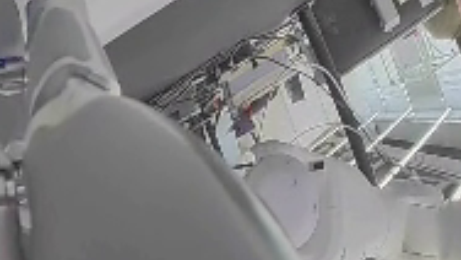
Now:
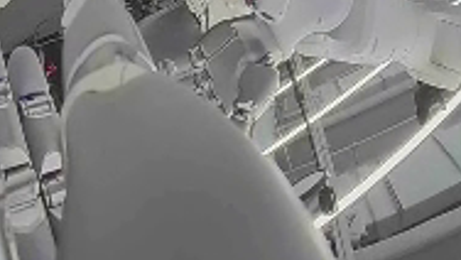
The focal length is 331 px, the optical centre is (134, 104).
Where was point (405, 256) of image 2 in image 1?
out of view
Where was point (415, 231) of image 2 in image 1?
out of view
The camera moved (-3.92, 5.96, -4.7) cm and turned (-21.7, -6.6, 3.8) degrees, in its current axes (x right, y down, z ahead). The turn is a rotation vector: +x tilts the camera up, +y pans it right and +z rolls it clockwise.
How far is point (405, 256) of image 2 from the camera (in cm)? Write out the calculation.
In image 1: out of view, so can't triangulate
Depth by eye ≈ 249.4 cm
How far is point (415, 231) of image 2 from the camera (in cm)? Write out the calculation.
In image 1: out of view, so can't triangulate
Depth by eye ≈ 258.3 cm
